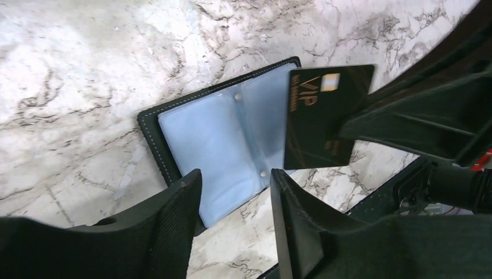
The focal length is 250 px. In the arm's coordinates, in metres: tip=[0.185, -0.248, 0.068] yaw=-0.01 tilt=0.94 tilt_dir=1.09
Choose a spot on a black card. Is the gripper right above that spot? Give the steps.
Black card: pixel (322, 117)
Going straight down, the gripper lands at: (203, 162)
Offset right in the picture: about 0.063 m
Offset up in the picture: about 0.035 m
Picture right, in the arm's axes = (cos(yaw), sin(yaw)) = (cos(-0.01), sin(-0.01)) = (1.000, -0.010)
Picture up, in the arm's axes = (-sin(yaw), cos(yaw)) = (0.010, 1.000)
Move = offset right * picture right + offset up * picture up = 0.063 * (1.000, -0.010) + 0.035 * (0.010, 1.000) = (0.063, 0.034) m
Target = tip + move = (0.185, -0.248) + (0.063, 0.034) = (0.248, -0.214) m
Length of the move = sqrt(0.063^2 + 0.034^2) = 0.072 m
Lined up (within 0.02 m)? 0.072 >= 0.02, so no
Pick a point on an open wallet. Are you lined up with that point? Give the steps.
Open wallet: pixel (209, 133)
Going straight down, the gripper lands at: (203, 162)
Offset right in the picture: about 0.005 m
Offset up in the picture: about 0.022 m
Picture right, in the arm's axes = (cos(yaw), sin(yaw)) = (cos(-0.01), sin(-0.01)) = (1.000, -0.010)
Picture up, in the arm's axes = (-sin(yaw), cos(yaw)) = (0.010, 1.000)
Move = offset right * picture right + offset up * picture up = 0.005 * (1.000, -0.010) + 0.022 * (0.010, 1.000) = (0.005, 0.022) m
Target = tip + move = (0.185, -0.248) + (0.005, 0.022) = (0.190, -0.226) m
Length of the move = sqrt(0.005^2 + 0.022^2) = 0.023 m
Lined up (within 0.02 m)? 0.023 >= 0.02, so no
